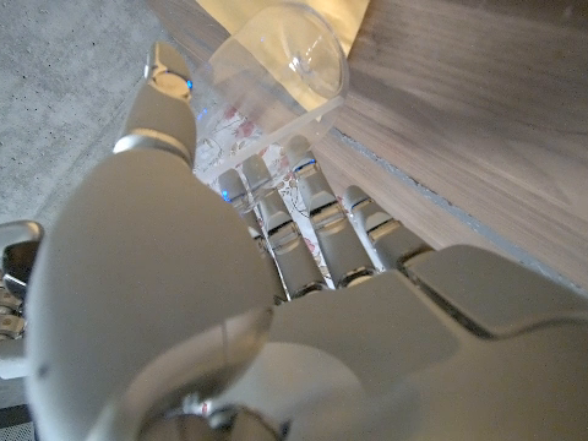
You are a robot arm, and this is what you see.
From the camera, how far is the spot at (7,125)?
56.4 centimetres
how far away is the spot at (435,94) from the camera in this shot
15.2 centimetres
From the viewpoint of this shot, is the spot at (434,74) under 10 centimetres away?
No
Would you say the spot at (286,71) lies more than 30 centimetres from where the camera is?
No
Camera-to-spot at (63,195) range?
72.1 centimetres
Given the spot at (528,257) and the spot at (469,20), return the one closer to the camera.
The spot at (469,20)
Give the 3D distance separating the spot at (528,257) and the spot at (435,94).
12.9 centimetres
